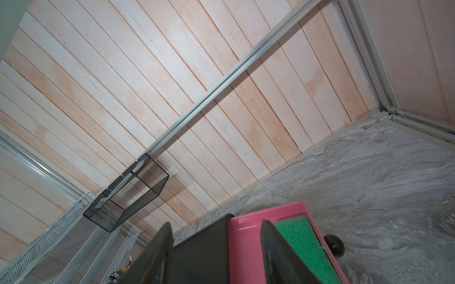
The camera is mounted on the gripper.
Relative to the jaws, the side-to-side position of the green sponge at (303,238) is 0.15 m right.
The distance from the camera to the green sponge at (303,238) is 0.28 m.
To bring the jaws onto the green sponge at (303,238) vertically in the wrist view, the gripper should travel 0.18 m down.
